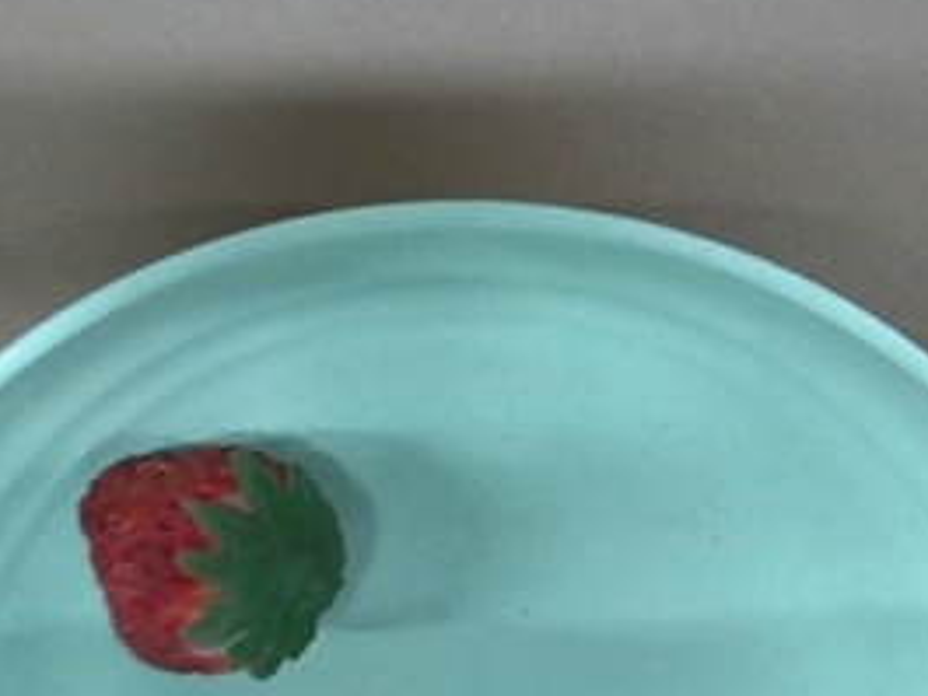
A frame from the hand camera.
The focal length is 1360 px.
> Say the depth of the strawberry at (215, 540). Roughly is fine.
17 cm
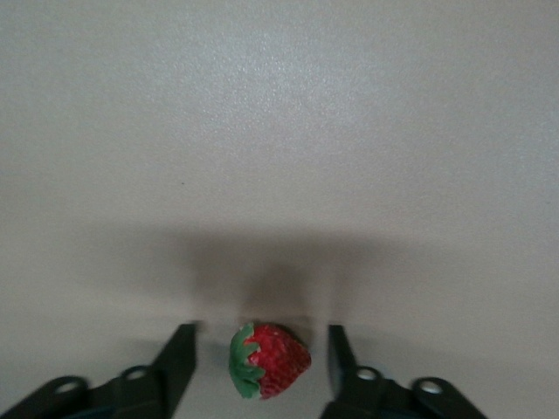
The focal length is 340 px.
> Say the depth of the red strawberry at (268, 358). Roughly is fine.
14 cm
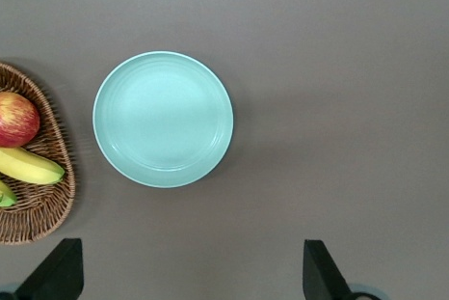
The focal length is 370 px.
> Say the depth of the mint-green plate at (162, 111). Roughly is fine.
54 cm
